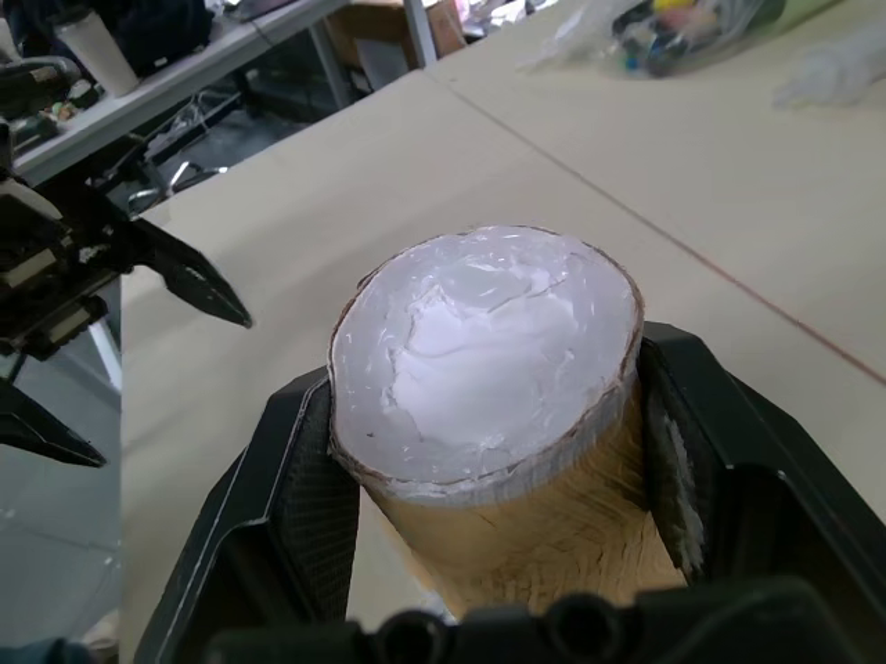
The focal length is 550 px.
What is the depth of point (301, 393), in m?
0.08
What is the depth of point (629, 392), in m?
0.07
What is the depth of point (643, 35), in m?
0.48
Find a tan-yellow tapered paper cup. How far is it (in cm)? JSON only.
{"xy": [485, 349], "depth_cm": 8.3}
